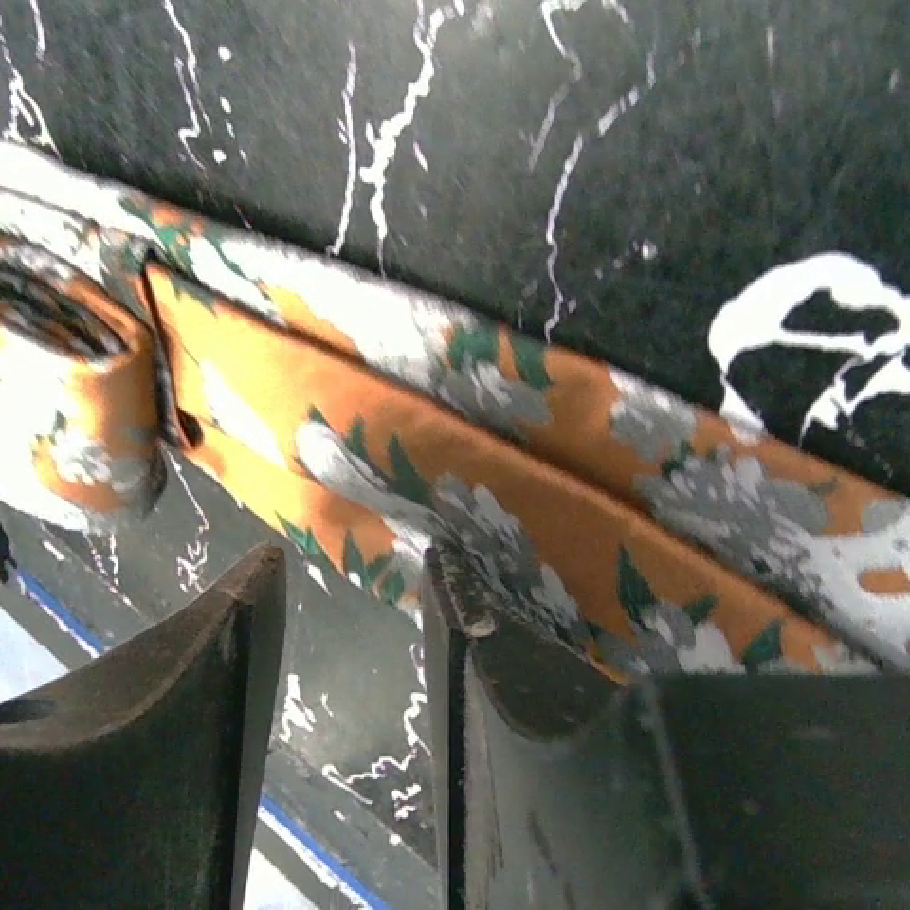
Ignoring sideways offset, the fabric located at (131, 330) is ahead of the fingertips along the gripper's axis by 1.4 inches.
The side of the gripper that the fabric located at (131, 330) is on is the left.
